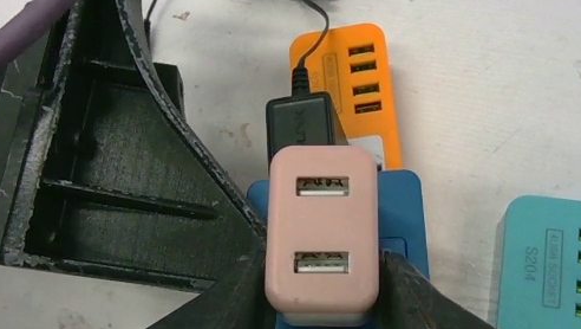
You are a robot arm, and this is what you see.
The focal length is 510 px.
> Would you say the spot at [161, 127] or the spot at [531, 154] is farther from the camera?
the spot at [531, 154]
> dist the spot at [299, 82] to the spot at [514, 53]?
0.138 m
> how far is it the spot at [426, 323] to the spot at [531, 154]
0.194 m
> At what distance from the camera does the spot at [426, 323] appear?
0.086 m
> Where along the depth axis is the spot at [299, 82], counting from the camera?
0.208 m
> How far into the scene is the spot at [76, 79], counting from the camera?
0.157 m
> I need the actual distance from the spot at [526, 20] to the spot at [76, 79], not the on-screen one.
0.235 m
